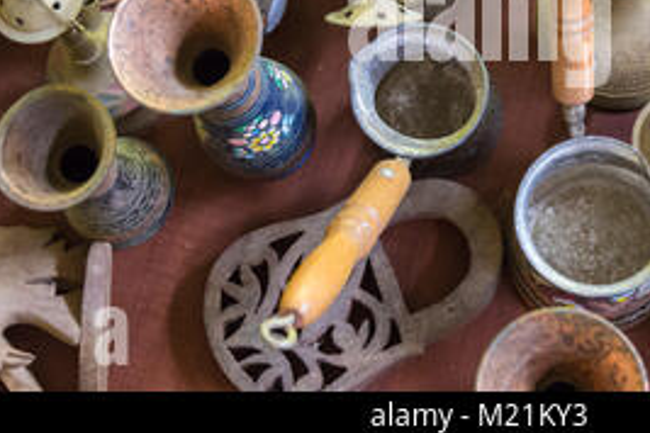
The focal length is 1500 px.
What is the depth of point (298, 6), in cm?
90.8
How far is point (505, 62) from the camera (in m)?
0.894
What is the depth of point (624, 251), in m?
0.808
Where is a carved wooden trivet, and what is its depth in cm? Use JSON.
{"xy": [354, 312], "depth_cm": 83.6}
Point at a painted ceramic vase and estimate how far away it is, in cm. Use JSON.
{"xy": [213, 69], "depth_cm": 80.9}
